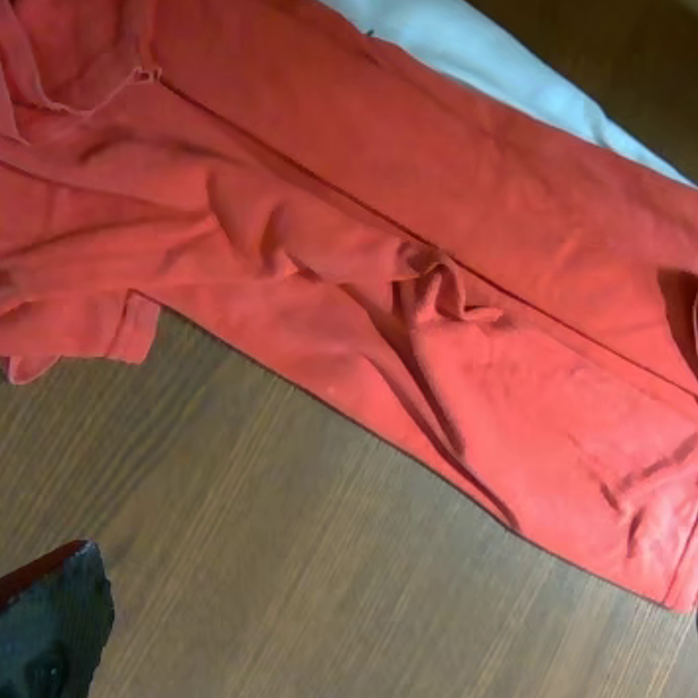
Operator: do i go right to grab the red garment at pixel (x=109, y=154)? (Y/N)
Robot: N
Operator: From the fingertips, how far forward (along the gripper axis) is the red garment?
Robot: 20.9 centimetres along the approach axis.
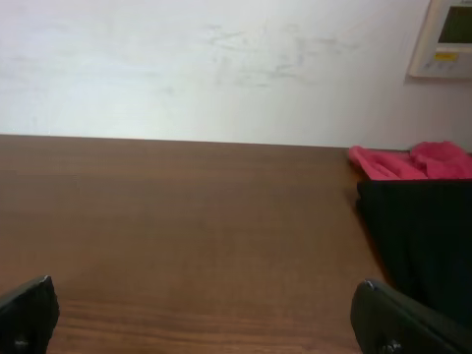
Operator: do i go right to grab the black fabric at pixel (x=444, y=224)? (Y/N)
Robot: Y
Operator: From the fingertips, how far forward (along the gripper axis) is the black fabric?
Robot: 24.5 centimetres along the approach axis.
